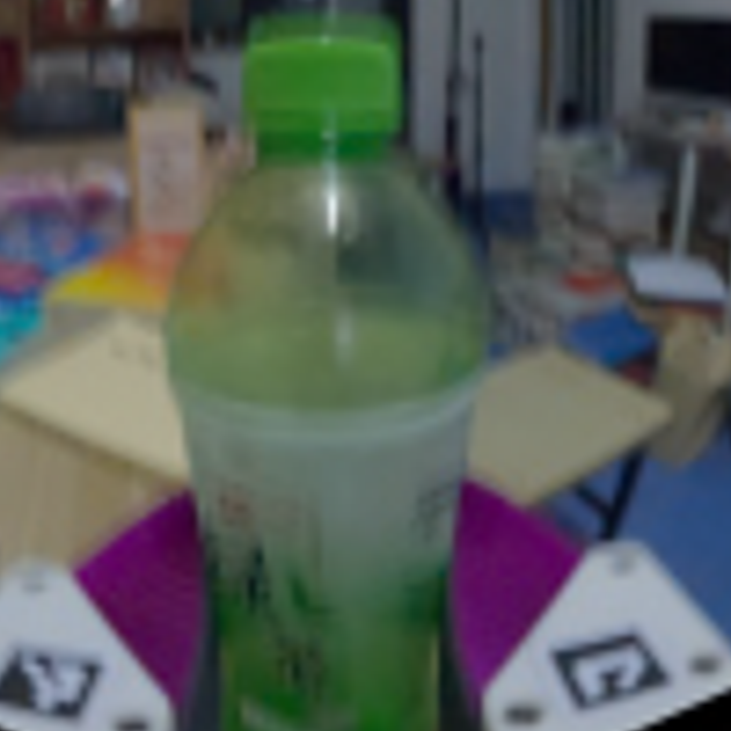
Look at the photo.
How far apart are the spot at pixel (434, 76) and the monitor located at (698, 62) in real space, point to point? A rough figure will do.
=> Just about 63 inches.
Could you estimate how far the spot at pixel (434, 76) is from the camera? A rough figure will do.
=> Maybe 128 inches.
Would the spot at pixel (201, 354) be farther from the viewpoint than the monitor located at (698, 62)?
=> No
In three-dimensional space, how far apart are the spot at pixel (69, 442) and the spot at pixel (274, 559)? A rough figure will do.
=> Best guess: 12 inches.
